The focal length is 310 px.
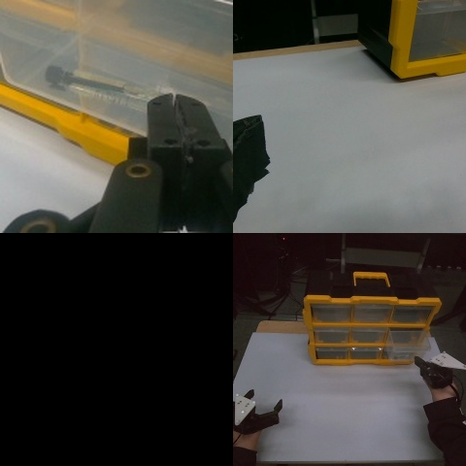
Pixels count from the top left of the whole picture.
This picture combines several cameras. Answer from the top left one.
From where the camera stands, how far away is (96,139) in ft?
0.830

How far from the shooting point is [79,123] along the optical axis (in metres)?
0.263

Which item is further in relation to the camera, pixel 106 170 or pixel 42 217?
pixel 106 170

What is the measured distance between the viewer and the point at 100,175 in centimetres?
25.6

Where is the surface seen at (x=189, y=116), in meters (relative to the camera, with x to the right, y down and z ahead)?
(0.022, 0.000, 0.094)

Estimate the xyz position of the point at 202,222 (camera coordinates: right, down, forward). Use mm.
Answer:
(23, 28, 82)

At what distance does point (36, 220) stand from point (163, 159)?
3.5 centimetres

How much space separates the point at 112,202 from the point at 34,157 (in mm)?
214

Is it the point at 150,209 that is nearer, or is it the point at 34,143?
the point at 150,209

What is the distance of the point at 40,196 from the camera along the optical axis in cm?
24.0

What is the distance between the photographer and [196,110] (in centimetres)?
9.9

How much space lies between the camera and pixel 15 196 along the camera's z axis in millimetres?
239

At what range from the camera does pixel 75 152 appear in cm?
27.2

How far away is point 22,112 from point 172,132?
8.84 inches

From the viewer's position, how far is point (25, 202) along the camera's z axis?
0.775 ft

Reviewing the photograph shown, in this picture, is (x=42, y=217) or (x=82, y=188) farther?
(x=82, y=188)

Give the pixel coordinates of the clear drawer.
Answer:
[162,20]

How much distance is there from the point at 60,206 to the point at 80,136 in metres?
0.057
